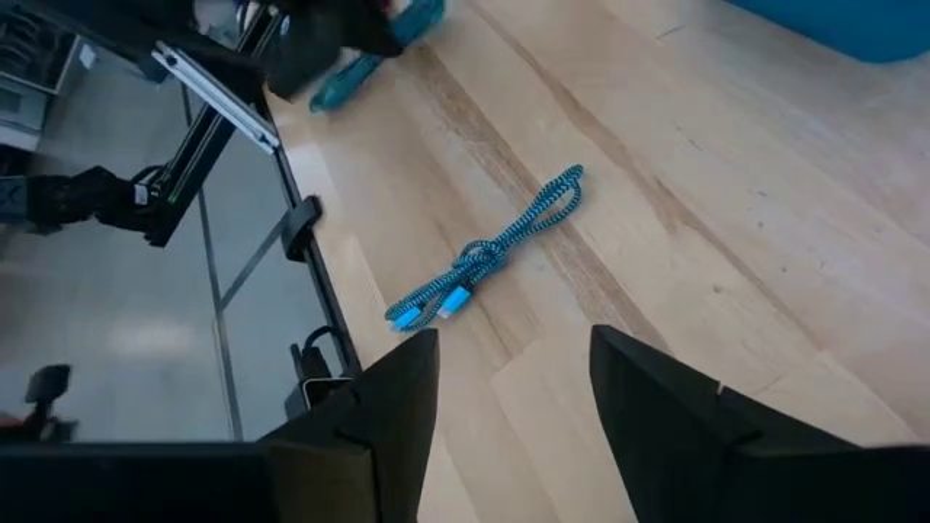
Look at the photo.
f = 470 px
In distance from the camera, the blue bin at pixel 876,29 compared with the small blue USB plug at pixel 459,297 is closer.
To place the small blue USB plug at pixel 459,297 at the blue bin at pixel 876,29, the robot would have to move it horizontally to the right in the image.
The small blue USB plug at pixel 459,297 is the target; the vertical direction the blue bin at pixel 876,29 needs to travel in the image is down.
